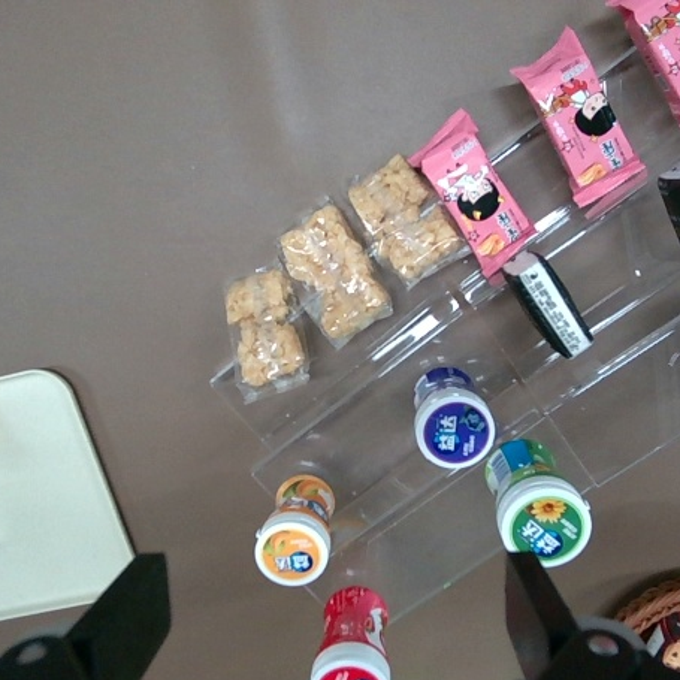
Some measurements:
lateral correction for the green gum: Right 10.6 cm.
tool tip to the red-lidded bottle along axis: 20.1 cm.
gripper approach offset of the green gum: 18.2 cm.
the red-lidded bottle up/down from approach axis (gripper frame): Down 17.0 cm.
